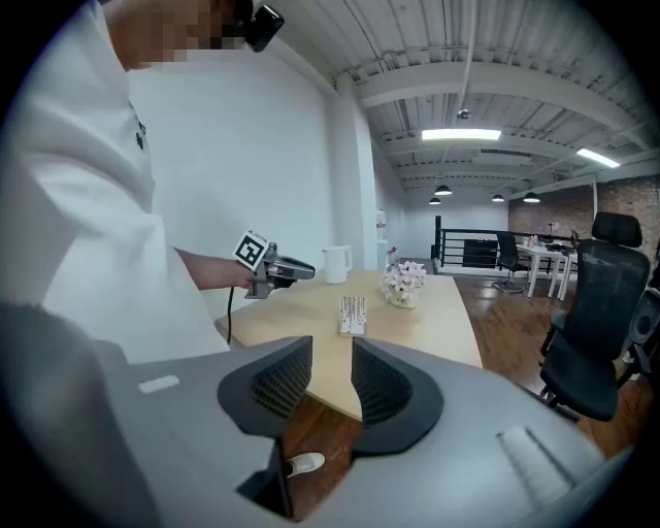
Find the distance between pixel (224, 226) and the camera.
a) 1686 mm
b) 1034 mm
c) 634 mm
c) 634 mm

Find the distance between pixel (442, 157) and the camera.
a) 348 mm
b) 715 mm
c) 1466 mm
d) 3006 mm
d) 3006 mm

Find the distance between pixel (272, 237) and the camera.
a) 887 mm
b) 429 mm
c) 616 mm
a) 887 mm

Find the distance between pixel (451, 252) and the camera.
a) 6937 mm
b) 3909 mm
c) 21847 mm
d) 12311 mm
b) 3909 mm

Find the distance between pixel (308, 295) and the camera.
a) 270 mm
b) 844 mm
c) 478 mm
b) 844 mm

